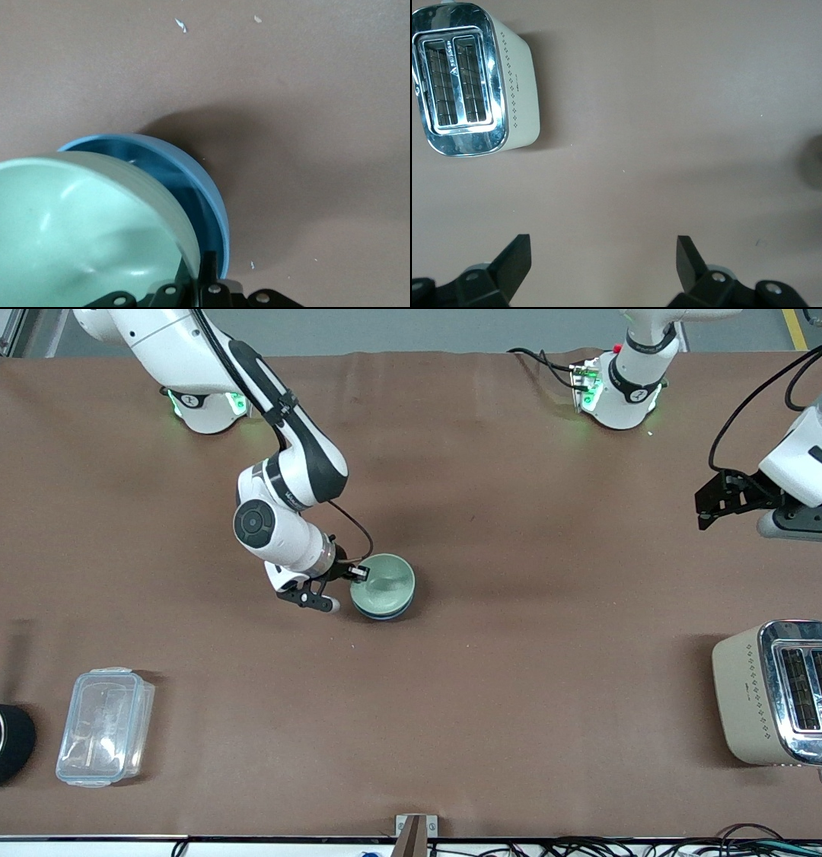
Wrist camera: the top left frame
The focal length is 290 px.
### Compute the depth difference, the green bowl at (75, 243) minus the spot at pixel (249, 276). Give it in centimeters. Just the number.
-4.3

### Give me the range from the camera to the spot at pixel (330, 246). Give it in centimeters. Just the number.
20.5

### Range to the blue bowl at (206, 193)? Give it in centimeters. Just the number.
17.1

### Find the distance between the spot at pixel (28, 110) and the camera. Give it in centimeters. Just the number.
24.2

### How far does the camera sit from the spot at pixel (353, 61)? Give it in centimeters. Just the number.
16.6

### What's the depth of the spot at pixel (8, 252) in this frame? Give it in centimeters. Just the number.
16.7

